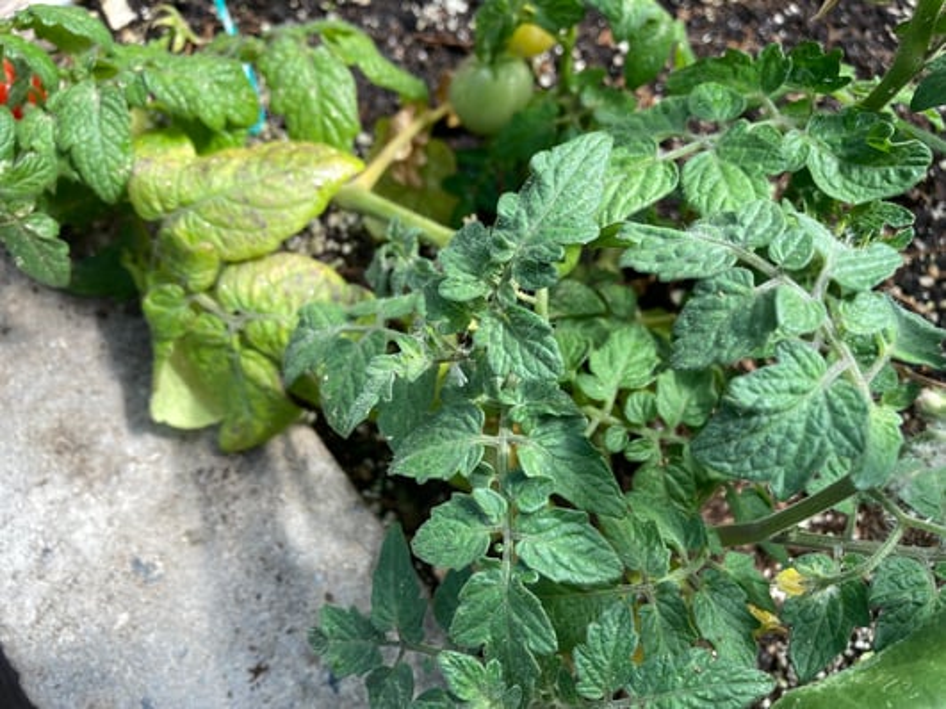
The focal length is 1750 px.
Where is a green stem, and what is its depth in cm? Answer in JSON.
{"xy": [786, 515], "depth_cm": 47.1}
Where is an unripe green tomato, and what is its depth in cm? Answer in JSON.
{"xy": [490, 93], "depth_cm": 60.0}
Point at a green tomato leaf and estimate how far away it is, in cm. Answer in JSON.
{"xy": [237, 195], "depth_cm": 55.8}
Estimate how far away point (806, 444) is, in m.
0.401
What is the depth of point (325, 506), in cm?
57.0
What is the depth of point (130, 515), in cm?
56.0
